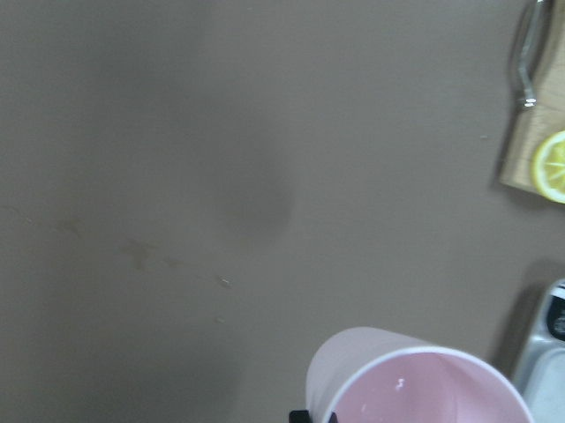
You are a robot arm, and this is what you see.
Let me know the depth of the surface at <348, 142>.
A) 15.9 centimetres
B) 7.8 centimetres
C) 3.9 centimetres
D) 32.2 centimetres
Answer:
D)
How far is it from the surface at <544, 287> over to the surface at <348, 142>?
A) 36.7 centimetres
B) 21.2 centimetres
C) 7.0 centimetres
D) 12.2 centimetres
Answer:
B)
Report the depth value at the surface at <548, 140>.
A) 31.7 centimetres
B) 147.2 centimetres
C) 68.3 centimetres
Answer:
A)
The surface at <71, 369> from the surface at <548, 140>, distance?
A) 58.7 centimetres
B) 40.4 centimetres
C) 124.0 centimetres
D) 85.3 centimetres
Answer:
B)
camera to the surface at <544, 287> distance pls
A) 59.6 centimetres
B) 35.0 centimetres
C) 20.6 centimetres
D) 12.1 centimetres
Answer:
B)
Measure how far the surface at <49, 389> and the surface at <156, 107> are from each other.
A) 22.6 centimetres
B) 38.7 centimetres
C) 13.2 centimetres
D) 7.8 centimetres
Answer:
A)
